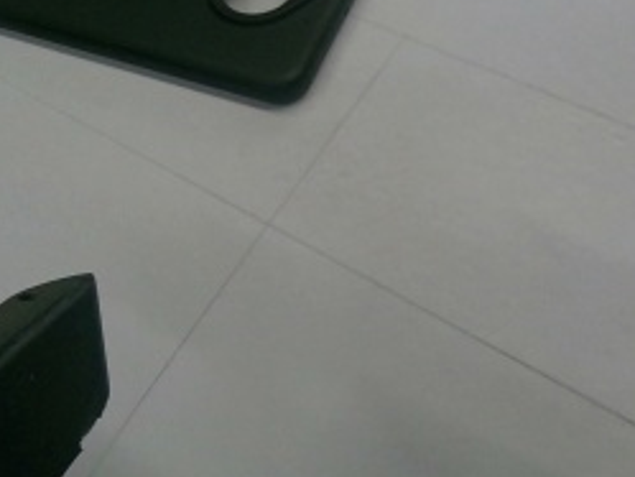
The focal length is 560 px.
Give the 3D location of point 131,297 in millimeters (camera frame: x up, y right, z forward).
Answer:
(-19, -61, 181)

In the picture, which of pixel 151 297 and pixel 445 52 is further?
pixel 445 52

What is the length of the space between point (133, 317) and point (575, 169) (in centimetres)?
15.3

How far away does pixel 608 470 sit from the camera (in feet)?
0.476

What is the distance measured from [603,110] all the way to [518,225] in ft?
0.181

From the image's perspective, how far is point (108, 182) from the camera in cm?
20.0

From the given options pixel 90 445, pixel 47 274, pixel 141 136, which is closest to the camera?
pixel 90 445

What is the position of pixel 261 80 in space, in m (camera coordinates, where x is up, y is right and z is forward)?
(0.056, -0.020, 0.200)

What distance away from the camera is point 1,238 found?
195 millimetres

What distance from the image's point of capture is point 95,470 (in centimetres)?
15.8

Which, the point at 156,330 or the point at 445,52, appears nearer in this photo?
the point at 156,330

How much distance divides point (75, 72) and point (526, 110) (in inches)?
6.83

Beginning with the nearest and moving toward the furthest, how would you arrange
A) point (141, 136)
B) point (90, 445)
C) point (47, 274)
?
1. point (90, 445)
2. point (47, 274)
3. point (141, 136)

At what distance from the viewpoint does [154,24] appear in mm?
216

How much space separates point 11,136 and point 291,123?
0.354ft

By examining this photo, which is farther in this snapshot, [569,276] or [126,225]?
[126,225]

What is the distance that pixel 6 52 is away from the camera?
233 mm

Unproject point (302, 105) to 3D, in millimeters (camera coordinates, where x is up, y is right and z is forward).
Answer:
(48, -6, 206)

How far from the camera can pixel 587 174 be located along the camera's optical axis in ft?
0.599

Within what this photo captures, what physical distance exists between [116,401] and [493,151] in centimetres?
14.7

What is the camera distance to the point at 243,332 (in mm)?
172

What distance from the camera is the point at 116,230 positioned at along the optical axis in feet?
0.629

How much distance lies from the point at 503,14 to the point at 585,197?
0.272ft
